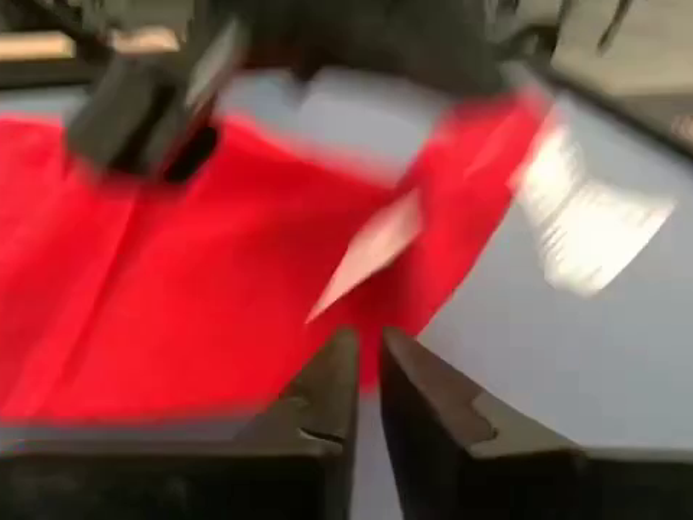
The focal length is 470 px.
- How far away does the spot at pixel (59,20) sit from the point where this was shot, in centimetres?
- About 43 cm.
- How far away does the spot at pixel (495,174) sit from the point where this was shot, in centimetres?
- About 13 cm.
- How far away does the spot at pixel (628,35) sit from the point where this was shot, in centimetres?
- About 364 cm.
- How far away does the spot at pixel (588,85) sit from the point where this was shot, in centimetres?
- About 55 cm.
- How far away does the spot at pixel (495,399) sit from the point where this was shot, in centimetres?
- About 7 cm.
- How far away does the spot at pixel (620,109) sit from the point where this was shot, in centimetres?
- About 51 cm.
